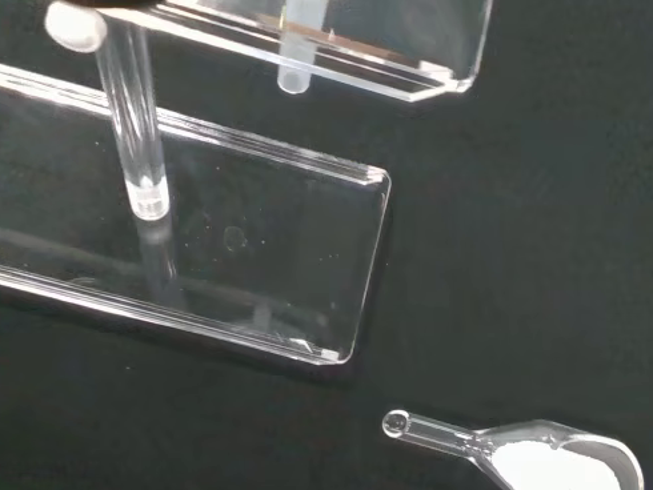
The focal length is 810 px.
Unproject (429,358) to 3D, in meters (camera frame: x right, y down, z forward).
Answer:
(0.045, 0.049, 0.349)

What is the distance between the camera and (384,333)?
0.351m

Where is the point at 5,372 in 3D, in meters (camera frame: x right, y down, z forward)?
(-0.125, 0.050, 0.325)

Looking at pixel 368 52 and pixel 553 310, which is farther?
pixel 553 310

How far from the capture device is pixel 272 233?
364 mm

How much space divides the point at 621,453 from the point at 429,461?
78 mm

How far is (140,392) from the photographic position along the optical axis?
328 mm

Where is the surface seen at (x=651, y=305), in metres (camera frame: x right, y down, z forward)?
(0.150, 0.028, 0.374)

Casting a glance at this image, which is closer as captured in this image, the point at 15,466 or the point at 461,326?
the point at 15,466

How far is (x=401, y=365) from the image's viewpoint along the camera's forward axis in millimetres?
346

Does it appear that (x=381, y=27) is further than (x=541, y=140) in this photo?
No

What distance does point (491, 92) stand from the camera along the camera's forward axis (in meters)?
0.414

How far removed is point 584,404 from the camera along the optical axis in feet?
1.147

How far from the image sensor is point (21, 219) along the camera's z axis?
35.2 centimetres

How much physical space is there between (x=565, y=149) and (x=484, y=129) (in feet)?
0.138

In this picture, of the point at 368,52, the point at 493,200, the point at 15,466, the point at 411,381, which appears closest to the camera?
the point at 368,52

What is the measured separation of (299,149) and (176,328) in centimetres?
10.4

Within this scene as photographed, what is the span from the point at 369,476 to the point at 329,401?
3.4cm

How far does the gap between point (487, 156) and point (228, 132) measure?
4.92 inches

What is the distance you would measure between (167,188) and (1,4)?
124mm

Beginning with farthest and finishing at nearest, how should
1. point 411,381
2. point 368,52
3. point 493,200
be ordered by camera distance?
point 493,200 > point 411,381 > point 368,52

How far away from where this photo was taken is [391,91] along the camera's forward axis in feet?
0.608

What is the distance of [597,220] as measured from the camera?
390 millimetres
